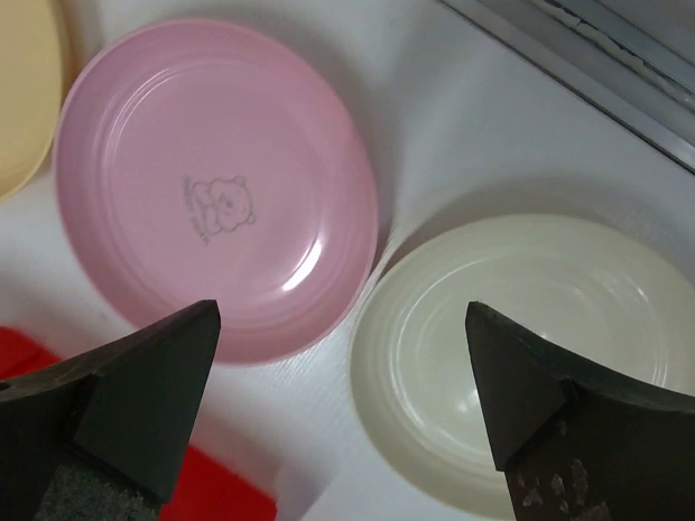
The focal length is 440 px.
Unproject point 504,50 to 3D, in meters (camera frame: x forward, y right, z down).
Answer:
(0.217, 0.079, -0.106)

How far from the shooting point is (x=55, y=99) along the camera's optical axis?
10.90 inches

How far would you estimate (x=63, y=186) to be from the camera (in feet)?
0.88

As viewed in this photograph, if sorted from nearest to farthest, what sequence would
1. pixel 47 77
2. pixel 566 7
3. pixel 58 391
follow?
pixel 58 391
pixel 566 7
pixel 47 77

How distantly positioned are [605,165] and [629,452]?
0.20 meters

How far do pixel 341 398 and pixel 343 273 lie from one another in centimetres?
9.3

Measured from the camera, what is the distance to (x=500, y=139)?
0.23m

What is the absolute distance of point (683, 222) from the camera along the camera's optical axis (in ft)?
0.73

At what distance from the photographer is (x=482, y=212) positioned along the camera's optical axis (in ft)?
0.80

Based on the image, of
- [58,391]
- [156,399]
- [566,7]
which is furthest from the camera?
[566,7]

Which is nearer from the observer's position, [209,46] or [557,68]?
[557,68]

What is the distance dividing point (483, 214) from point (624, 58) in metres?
0.10

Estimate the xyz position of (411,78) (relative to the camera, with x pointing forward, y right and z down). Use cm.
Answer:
(23.1, 3.4, -9.6)

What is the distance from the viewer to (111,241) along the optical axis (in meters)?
0.29

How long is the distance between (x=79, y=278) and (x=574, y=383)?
0.34 metres

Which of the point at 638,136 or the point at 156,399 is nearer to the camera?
the point at 156,399

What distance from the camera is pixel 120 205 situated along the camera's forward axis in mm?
292

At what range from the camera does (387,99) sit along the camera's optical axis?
0.24 metres

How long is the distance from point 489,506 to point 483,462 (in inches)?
1.06

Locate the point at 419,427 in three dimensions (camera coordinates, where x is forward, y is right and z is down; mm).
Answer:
(289, 48, 110)

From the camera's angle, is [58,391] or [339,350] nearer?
[58,391]

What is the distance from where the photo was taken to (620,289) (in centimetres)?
23.9

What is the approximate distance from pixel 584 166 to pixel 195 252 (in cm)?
23.7
